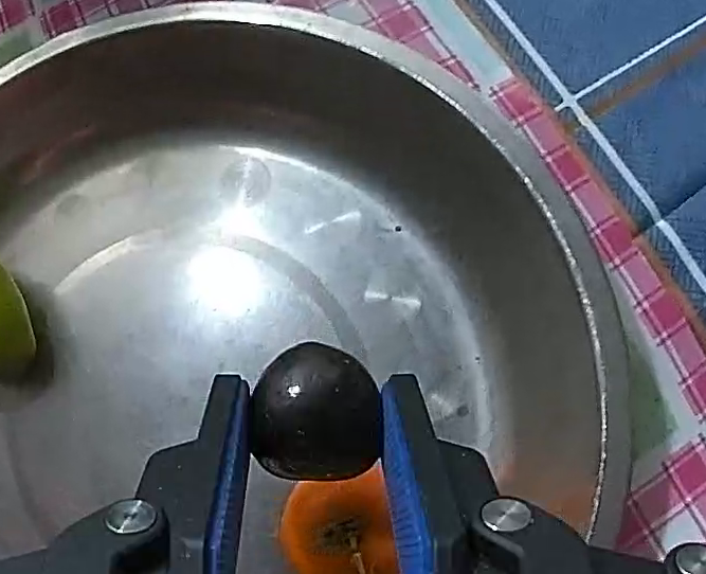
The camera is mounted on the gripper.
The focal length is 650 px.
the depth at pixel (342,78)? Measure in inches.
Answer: Estimated at 6.8 inches.
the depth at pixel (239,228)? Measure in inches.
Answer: Estimated at 7.6 inches.
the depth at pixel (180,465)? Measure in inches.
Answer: Estimated at 3.6 inches.
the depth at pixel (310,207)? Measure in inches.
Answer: Estimated at 7.5 inches.
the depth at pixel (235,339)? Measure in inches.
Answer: Estimated at 7.3 inches.
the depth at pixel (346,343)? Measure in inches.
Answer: Estimated at 7.1 inches.
